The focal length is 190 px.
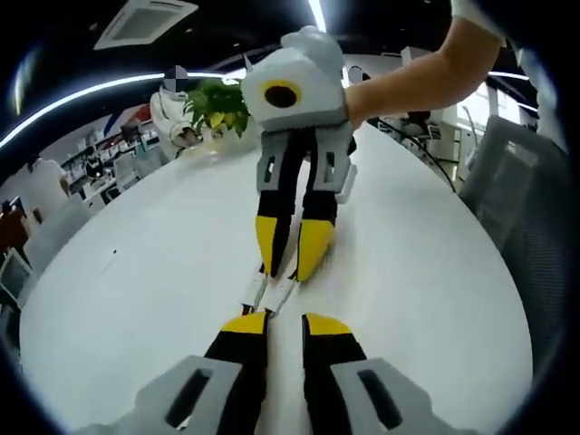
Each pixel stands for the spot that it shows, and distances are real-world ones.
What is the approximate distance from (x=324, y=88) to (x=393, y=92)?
0.565 ft

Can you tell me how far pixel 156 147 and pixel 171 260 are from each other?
9.723 ft

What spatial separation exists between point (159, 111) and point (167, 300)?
1.586 metres

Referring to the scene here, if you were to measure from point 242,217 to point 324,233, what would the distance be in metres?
0.159

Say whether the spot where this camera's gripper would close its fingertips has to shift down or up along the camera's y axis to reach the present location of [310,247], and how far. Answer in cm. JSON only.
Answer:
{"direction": "up", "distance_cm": 3.4}

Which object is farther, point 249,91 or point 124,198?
point 124,198

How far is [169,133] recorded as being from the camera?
3.487 ft

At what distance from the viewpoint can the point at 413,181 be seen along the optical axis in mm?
284

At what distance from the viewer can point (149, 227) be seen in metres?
0.299

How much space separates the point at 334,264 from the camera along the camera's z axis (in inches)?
6.69

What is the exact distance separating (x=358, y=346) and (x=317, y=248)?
78 mm

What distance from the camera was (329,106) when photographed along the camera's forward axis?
0.385 ft

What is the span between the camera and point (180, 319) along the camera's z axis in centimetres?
13.7

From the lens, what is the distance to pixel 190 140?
3.698 ft

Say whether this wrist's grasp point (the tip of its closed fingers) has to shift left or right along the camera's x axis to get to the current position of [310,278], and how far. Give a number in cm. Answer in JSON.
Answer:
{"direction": "right", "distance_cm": 2.2}

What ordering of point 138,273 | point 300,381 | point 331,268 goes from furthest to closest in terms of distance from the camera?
point 138,273, point 331,268, point 300,381

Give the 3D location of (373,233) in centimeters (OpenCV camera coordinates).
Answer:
(9.4, 0.9, 19.5)

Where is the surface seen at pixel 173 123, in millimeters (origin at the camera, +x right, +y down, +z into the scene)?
(-836, -743, 1070)

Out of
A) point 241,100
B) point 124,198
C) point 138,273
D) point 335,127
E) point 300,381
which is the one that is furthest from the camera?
point 124,198

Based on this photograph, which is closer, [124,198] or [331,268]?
[331,268]

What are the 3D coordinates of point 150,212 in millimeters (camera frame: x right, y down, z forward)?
(-318, -30, 361)

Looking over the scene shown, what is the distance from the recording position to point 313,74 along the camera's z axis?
96mm

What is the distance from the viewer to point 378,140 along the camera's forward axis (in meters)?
0.576

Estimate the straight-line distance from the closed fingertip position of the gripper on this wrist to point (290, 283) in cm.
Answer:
3.6

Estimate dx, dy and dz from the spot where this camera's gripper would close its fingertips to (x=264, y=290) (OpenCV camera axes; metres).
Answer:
(-0.018, 0.005, 0.032)

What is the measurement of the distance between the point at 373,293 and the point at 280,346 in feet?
0.273
